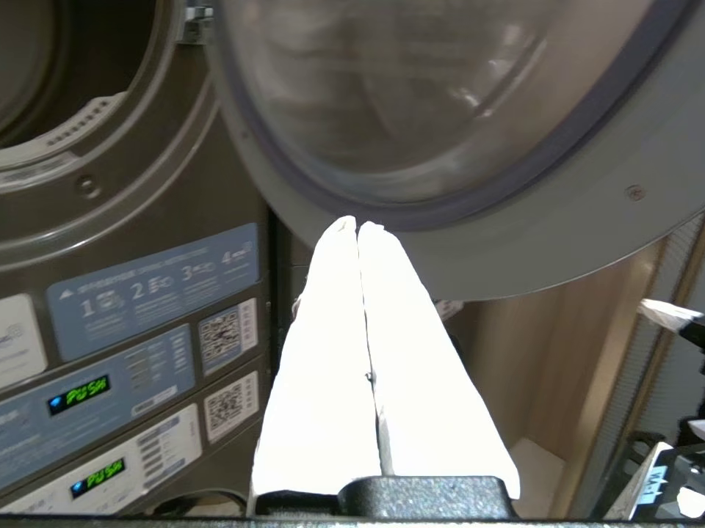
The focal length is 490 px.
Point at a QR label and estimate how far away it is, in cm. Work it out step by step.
Location: (232, 404)
Opposite edges: (205, 423), (257, 388)
Apparent size = sqrt((257 - 205)**2 + (423 - 388)**2) = 63 px
Physical size ~ 10.1 cm
Distance = focal length * physical size / apparent size = 490 * 10.1 / 63 = 78.6 cm
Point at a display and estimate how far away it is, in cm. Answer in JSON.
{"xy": [95, 387], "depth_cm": 56.5}
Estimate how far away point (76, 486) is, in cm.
59.1
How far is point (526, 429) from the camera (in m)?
1.92
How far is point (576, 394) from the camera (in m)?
1.73
